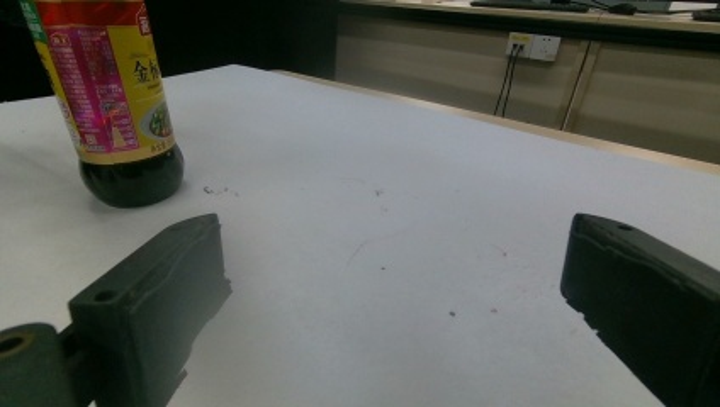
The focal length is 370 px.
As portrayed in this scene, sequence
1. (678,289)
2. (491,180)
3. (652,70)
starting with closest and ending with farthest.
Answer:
(678,289) → (491,180) → (652,70)

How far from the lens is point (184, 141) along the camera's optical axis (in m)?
0.362

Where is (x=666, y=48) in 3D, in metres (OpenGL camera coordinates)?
(0.970, 0.489, -1.158)

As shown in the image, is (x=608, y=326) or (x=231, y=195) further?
(x=231, y=195)

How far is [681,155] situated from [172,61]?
1676 mm

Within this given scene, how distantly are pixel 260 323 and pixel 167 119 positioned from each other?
16.3 cm

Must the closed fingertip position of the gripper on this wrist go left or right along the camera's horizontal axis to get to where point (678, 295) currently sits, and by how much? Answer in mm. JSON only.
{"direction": "right", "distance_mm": 46}

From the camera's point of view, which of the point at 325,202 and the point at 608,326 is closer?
the point at 608,326

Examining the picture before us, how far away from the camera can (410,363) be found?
0.159 m

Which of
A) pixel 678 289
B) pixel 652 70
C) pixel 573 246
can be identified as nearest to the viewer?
pixel 678 289

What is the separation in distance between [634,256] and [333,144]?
1.016 ft

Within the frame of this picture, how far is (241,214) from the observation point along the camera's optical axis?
25.6 centimetres

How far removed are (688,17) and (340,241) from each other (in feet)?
5.097

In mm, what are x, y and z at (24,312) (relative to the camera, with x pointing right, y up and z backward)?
(-161, -53, -177)

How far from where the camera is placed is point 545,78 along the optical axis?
4.437ft

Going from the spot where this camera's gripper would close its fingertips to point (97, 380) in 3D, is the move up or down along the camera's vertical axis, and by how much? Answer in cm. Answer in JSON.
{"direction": "down", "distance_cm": 2.0}

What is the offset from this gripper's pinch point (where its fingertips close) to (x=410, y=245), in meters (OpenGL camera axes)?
(0.023, -0.020, -0.118)

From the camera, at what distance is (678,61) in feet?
3.798

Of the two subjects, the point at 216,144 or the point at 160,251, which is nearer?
the point at 160,251

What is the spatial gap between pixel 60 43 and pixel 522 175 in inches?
13.10

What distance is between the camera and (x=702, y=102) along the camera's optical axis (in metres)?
1.175

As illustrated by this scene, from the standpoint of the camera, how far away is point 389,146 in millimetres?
364

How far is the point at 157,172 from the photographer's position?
0.827 ft

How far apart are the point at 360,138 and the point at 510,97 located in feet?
4.126

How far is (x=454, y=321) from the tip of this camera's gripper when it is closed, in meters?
0.093

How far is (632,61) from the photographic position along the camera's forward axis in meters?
1.216

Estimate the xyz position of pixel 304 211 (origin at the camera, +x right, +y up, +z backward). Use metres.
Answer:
(-0.038, -0.006, -0.261)
